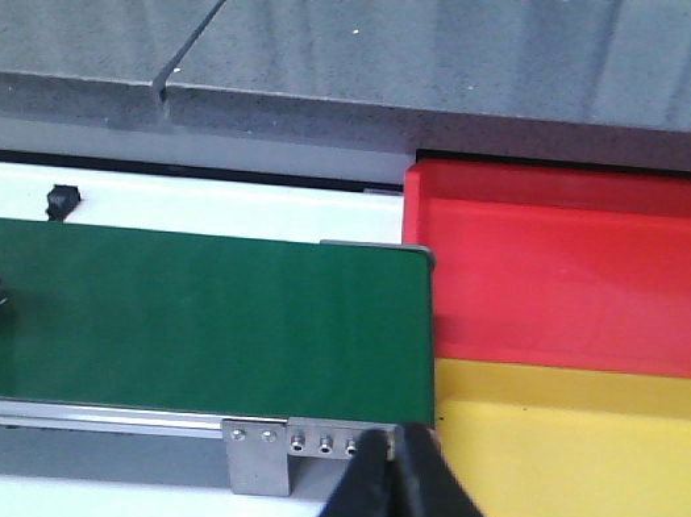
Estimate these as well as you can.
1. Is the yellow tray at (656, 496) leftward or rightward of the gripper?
I'm going with right.
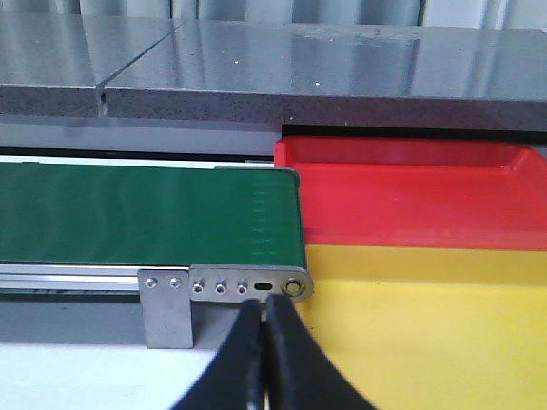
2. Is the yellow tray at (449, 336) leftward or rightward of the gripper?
I'm going with right.
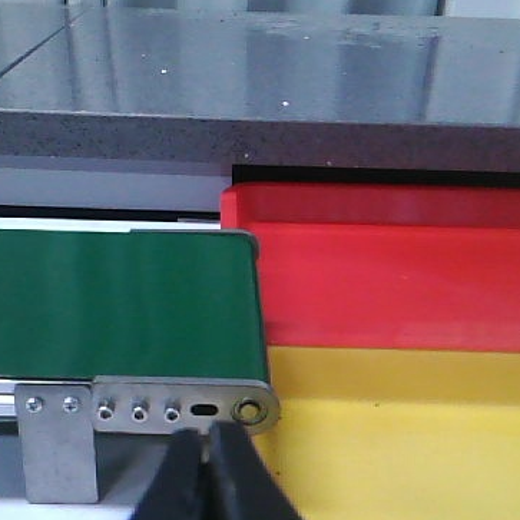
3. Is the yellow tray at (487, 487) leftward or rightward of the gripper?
I'm going with right.
